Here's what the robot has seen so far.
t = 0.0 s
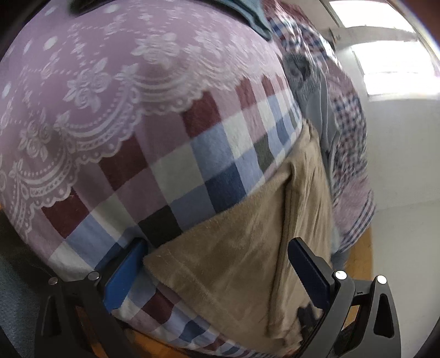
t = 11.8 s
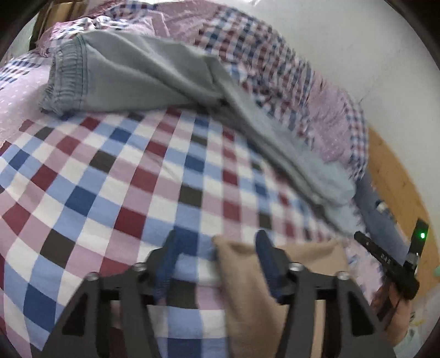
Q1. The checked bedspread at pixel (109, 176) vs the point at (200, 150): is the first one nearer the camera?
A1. yes

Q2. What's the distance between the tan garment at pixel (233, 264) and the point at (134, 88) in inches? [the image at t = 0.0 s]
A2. 4.8 inches

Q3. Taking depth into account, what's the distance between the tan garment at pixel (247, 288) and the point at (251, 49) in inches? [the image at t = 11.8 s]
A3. 28.8 inches

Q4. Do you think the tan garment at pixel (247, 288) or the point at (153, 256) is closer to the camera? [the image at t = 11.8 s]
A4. the point at (153, 256)

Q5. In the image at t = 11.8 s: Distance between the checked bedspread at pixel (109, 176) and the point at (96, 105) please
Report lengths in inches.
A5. 4.8 inches

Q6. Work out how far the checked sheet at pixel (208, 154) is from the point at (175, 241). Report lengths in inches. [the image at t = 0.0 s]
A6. 2.0 inches

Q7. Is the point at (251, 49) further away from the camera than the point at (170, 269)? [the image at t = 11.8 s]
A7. yes

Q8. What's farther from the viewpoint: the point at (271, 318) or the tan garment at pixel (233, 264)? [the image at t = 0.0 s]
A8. the point at (271, 318)

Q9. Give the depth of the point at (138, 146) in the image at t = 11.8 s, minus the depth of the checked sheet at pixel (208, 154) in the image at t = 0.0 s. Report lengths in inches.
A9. 3.4 inches

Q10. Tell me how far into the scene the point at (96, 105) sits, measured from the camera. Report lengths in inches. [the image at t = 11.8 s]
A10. 6.5 inches

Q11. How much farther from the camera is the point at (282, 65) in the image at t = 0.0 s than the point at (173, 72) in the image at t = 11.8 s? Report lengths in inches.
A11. 4.4 inches

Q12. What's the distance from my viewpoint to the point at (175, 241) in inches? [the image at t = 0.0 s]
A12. 3.4 inches

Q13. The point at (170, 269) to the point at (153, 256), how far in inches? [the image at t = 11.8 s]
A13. 0.6 inches

